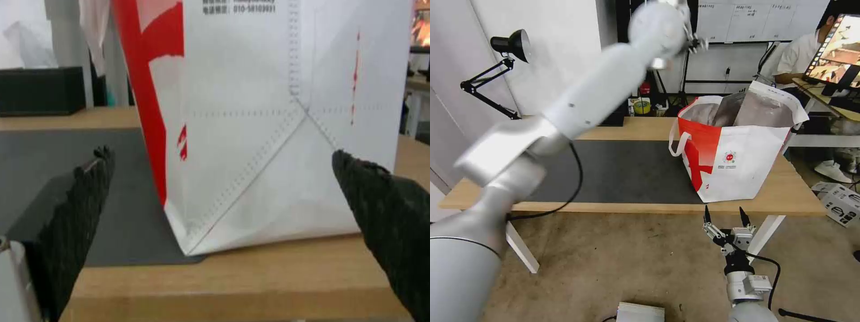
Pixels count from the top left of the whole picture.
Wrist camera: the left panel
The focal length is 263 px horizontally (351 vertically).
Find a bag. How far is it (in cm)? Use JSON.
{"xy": [265, 98], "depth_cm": 20.1}
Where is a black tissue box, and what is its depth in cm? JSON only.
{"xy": [37, 90], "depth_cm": 70.2}
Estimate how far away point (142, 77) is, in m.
0.222
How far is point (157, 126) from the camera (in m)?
0.222
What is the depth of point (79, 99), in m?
0.792
